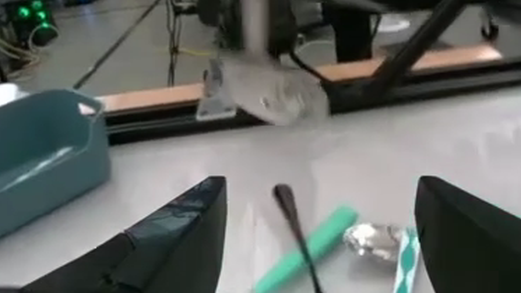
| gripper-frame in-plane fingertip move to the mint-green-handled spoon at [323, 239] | Right: 23 mm, down: 147 mm. |
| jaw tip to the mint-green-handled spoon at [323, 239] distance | 250 mm. |
